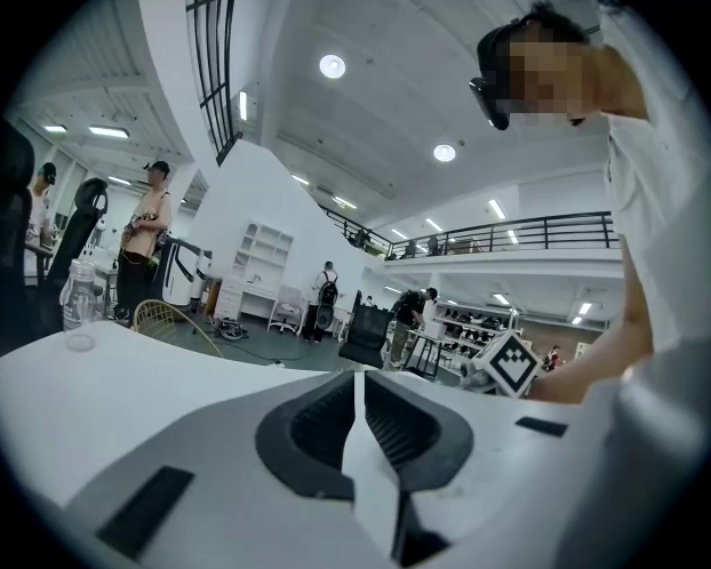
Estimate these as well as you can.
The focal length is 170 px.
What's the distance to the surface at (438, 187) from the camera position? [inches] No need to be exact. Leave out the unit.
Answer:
190
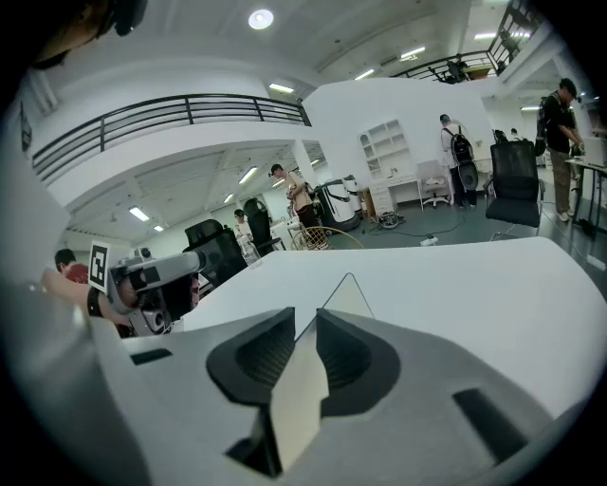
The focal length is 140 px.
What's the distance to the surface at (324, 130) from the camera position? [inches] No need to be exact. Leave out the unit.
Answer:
127
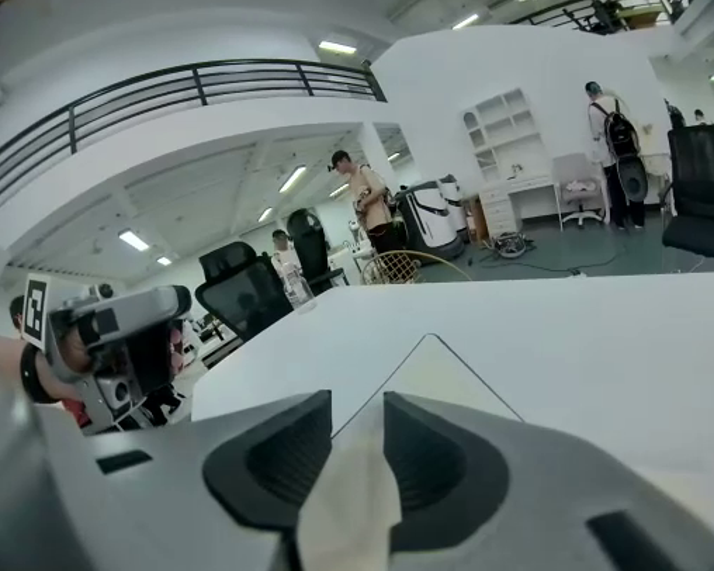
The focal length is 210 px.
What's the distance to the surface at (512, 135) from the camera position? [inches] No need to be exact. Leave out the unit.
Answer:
82
